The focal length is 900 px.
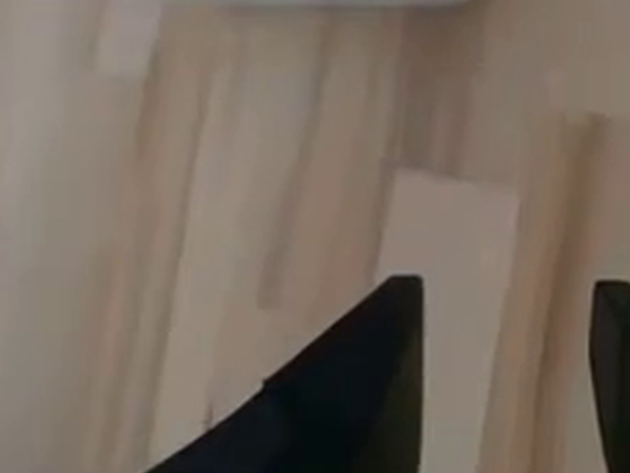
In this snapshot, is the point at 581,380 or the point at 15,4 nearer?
the point at 581,380

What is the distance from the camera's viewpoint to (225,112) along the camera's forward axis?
0.289m

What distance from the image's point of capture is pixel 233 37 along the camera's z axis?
287mm

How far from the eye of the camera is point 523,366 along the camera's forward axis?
253 mm

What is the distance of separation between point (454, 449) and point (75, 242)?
0.468 feet

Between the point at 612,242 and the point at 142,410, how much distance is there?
16.0 cm

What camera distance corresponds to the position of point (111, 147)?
0.306 meters

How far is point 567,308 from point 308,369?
0.592ft

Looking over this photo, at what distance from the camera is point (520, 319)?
0.253m

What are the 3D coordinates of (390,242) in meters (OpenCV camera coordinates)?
(0.023, 0.001, 0.268)

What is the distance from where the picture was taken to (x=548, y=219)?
9.79 inches

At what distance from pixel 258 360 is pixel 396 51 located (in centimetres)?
10.5

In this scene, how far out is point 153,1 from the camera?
29.8 centimetres

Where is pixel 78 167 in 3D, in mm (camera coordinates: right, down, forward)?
(-77, -24, 312)

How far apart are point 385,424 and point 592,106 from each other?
0.191m

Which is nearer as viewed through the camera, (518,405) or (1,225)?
(518,405)

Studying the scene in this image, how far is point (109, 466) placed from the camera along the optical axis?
31.0cm

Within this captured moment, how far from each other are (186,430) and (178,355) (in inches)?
0.93

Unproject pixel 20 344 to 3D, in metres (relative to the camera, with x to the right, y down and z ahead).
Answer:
(-0.098, 0.036, 0.322)

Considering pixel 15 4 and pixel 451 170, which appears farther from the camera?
pixel 15 4

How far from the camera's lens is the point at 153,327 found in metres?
0.301
